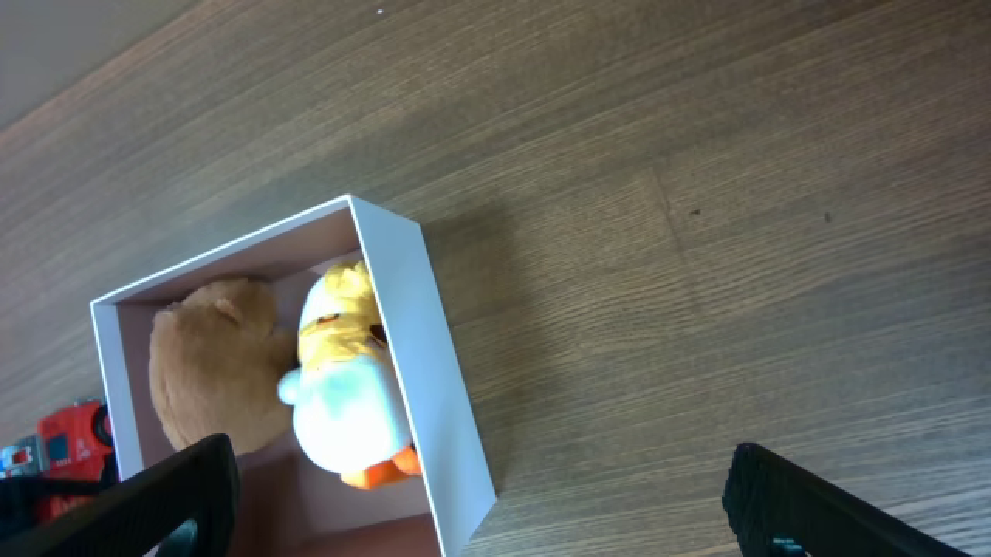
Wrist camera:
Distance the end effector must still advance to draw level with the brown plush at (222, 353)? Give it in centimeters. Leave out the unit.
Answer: 17.2
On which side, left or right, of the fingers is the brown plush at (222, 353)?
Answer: left
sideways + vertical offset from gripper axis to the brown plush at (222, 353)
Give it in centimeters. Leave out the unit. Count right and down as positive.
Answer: -15.7, 9.0
